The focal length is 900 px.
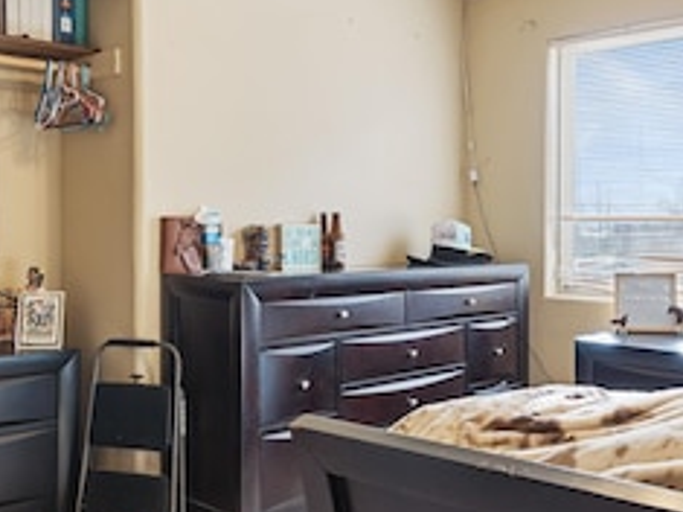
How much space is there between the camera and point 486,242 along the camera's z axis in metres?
4.72

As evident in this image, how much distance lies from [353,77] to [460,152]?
34.2 inches

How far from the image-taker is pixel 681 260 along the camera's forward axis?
13.0 feet

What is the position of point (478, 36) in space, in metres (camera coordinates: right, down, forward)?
(0.73, -1.17, 4.65)

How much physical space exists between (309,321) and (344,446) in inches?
77.7

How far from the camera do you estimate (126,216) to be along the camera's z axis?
3.45 meters

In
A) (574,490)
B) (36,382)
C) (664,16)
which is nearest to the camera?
(574,490)

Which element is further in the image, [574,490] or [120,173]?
[120,173]

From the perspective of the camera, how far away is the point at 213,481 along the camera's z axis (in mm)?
3376

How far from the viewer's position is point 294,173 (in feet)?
12.9

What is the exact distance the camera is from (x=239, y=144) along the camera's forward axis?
3724mm

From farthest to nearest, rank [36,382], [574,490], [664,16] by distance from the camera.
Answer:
1. [664,16]
2. [36,382]
3. [574,490]

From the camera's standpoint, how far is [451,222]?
4.45 metres

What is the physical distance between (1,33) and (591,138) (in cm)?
266

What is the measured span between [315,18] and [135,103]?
1011 mm

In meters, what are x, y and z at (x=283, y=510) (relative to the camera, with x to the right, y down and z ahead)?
(-0.20, 0.90, 3.38)

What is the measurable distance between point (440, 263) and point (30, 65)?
1.95m

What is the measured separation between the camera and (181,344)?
138 inches

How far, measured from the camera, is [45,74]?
138 inches

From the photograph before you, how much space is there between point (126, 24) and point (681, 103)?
2.42 m

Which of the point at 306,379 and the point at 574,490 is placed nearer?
the point at 574,490

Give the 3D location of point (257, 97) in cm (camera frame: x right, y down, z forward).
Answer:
(-35, -68, 378)

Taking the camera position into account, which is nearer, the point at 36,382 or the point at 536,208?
the point at 36,382
